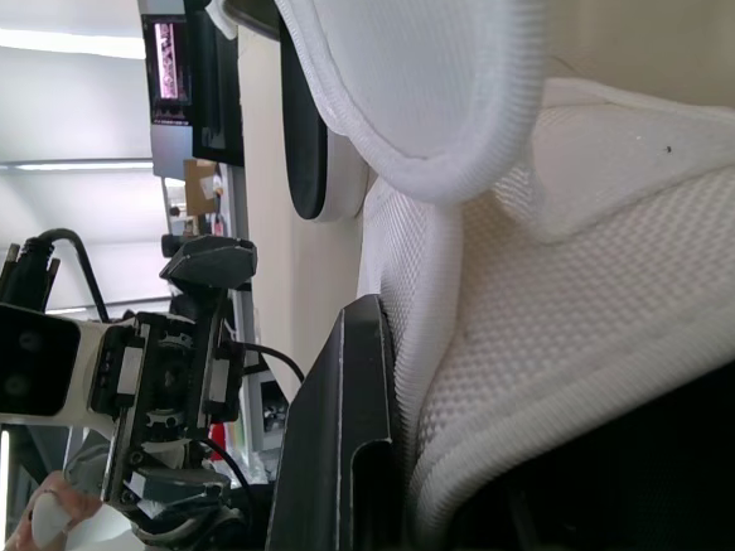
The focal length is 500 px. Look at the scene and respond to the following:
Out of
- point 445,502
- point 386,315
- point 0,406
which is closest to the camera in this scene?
point 445,502

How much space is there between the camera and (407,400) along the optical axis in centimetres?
6.1

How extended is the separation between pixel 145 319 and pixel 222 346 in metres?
0.036

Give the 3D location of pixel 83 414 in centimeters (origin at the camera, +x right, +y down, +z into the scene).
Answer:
(-12.2, 6.0, 20.8)

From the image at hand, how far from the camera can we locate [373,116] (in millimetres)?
73

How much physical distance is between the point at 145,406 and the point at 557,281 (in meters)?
0.193

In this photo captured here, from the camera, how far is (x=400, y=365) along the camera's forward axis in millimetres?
64

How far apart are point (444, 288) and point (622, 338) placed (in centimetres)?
2.1

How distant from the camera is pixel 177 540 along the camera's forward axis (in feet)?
1.046

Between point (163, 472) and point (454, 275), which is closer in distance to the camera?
point (454, 275)

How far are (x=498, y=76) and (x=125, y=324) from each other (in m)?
0.200

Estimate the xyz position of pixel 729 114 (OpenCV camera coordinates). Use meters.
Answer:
(0.055, -0.025, 0.075)

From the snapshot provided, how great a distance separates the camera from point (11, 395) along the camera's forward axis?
0.189 metres

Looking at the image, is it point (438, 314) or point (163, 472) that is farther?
point (163, 472)

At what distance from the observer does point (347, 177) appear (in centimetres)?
25.6

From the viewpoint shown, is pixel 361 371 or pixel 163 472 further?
pixel 163 472

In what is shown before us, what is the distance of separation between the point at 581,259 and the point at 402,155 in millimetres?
26

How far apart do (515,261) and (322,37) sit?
0.053 meters

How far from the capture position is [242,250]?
18.4cm

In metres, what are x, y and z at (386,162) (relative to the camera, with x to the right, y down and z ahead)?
(0.003, -0.016, 0.068)

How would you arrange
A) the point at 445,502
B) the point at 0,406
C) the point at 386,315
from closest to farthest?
the point at 445,502 → the point at 386,315 → the point at 0,406

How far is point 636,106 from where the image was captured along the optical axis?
8.6 cm

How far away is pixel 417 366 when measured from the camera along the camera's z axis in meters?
0.062
